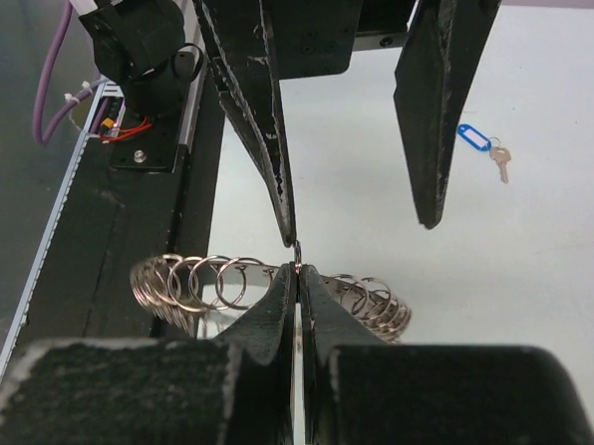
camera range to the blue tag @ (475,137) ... 0.484 m
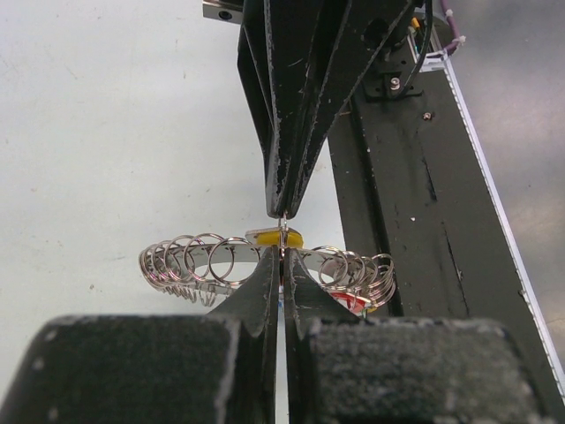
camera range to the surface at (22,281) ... 0.334 m
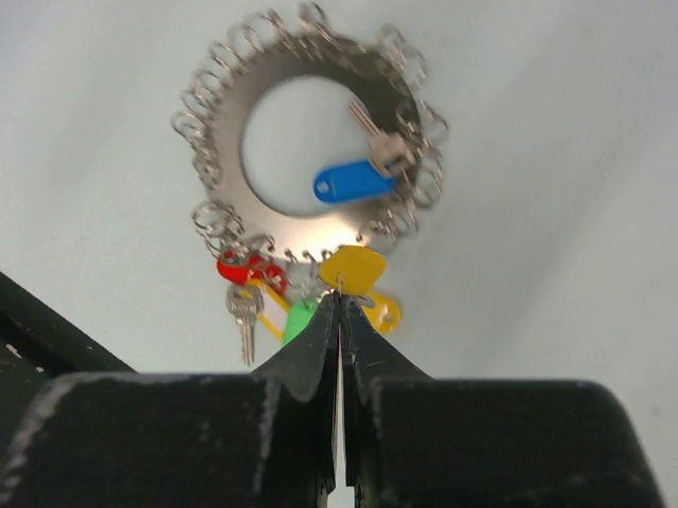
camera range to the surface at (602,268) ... 0.233 m
